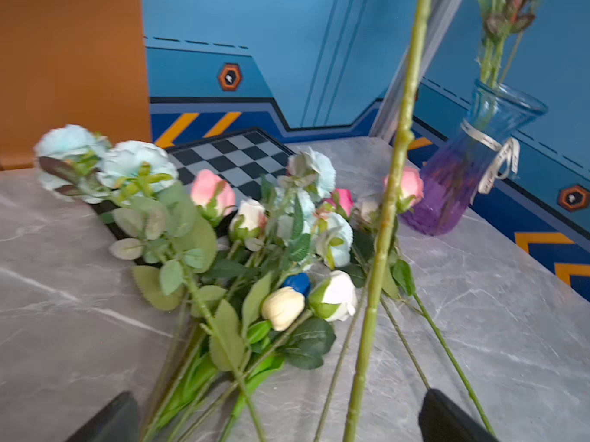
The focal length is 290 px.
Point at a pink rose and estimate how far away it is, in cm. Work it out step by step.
Location: (213, 196)
Edge pixels: (196, 177), (228, 213)
Size in pixels = sqrt((228 - 196)^2 + (213 - 177)^2) = 48 px
Actual size: about 5.2 cm
Depth = focal length * actual size / size in pixels = 290 * 5.2 / 48 = 31.4 cm
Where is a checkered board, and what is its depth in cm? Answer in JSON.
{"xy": [245, 154], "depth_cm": 48.3}
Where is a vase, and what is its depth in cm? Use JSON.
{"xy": [503, 109], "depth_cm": 38.5}
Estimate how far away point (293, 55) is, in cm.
53.6
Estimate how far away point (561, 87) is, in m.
0.51
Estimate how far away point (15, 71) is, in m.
0.35
